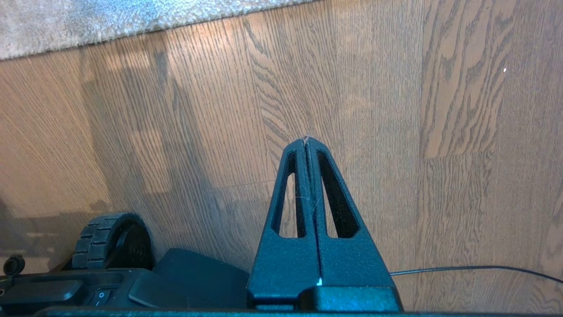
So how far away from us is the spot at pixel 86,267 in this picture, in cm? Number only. 43
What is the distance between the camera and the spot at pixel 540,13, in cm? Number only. 39
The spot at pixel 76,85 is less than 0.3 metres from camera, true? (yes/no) no
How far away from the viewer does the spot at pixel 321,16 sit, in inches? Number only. 16
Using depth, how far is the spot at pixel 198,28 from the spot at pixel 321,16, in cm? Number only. 18
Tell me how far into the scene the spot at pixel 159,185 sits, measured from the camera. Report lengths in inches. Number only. 20
